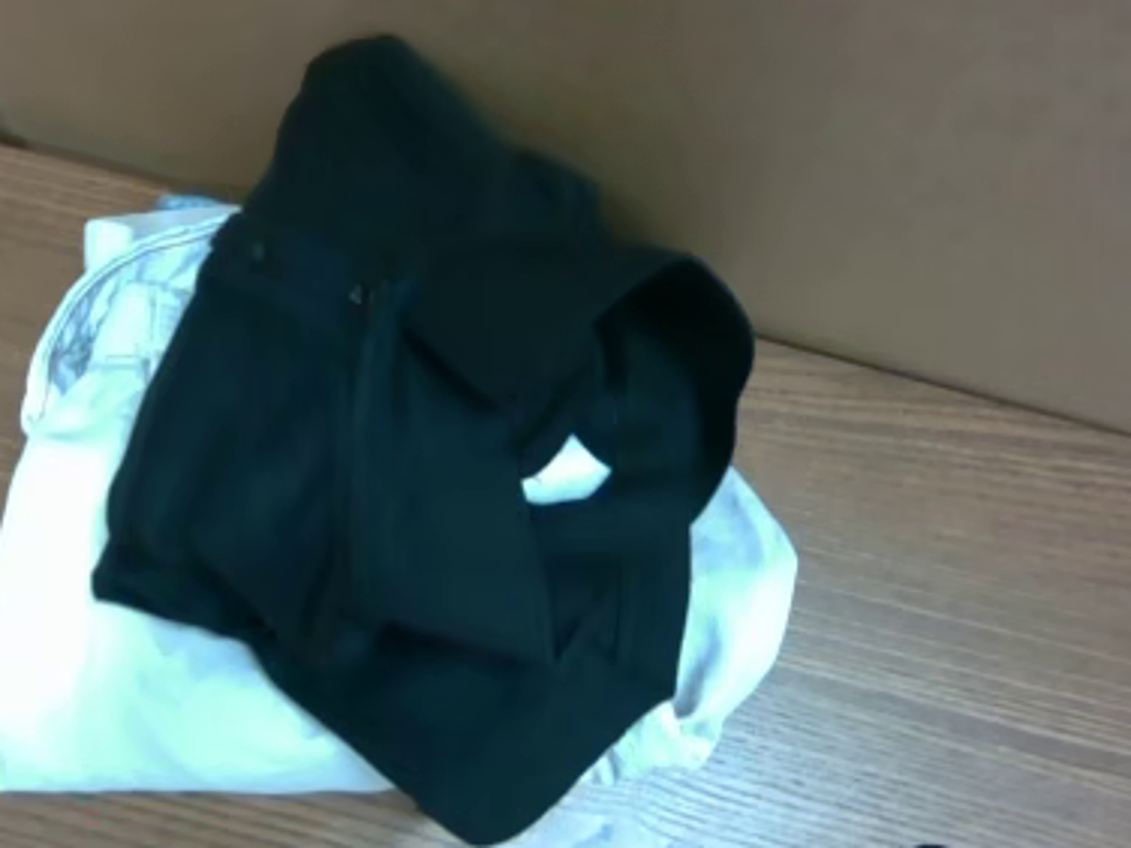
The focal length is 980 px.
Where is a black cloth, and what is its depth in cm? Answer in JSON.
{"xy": [425, 332], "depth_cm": 33.4}
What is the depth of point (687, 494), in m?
0.36
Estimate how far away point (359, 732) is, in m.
0.35
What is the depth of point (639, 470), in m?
0.36
